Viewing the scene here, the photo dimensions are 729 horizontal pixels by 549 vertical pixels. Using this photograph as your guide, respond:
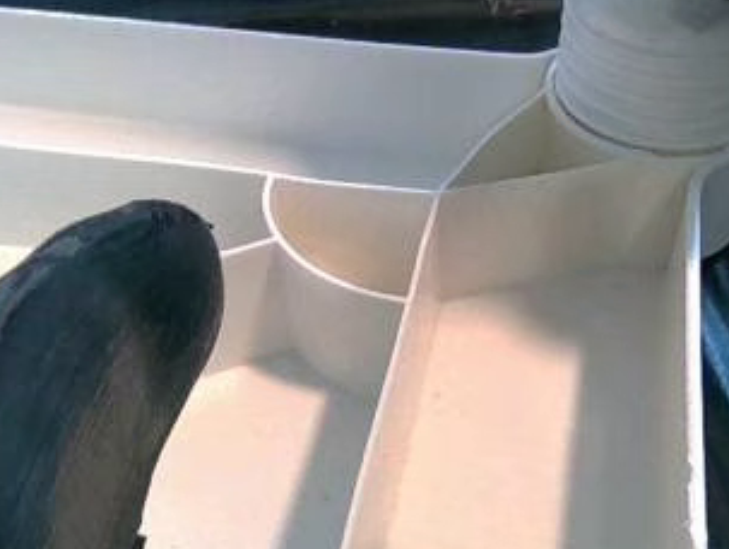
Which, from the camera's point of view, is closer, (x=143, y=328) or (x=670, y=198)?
(x=143, y=328)

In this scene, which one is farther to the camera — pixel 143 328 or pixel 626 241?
pixel 626 241

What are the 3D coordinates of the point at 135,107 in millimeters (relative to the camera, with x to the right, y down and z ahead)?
(-65, -48, 281)

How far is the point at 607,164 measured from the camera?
219 mm

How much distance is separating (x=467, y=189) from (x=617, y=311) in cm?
4.4

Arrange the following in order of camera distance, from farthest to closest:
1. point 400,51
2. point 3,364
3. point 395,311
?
point 400,51 → point 395,311 → point 3,364

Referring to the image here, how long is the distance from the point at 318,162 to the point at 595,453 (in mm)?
115

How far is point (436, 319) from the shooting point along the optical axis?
0.735 ft

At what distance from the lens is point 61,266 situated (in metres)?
0.08

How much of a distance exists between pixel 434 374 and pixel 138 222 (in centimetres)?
12.9

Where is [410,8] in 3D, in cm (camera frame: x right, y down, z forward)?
(1.6, -9.2, 33.2)

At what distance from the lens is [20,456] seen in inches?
2.53

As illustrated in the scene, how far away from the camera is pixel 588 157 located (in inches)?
9.02

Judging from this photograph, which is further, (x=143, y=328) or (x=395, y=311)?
(x=395, y=311)

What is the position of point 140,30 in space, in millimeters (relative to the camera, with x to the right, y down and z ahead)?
(-61, -67, 267)

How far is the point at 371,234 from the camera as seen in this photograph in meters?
0.22

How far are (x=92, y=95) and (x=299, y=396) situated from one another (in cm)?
12.1

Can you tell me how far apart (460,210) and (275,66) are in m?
0.08

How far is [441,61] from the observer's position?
253 millimetres

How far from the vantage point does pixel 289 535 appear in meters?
0.20

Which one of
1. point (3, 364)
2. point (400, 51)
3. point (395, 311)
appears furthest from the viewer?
point (400, 51)

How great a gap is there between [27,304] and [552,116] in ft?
0.58

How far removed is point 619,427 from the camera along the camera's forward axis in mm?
202
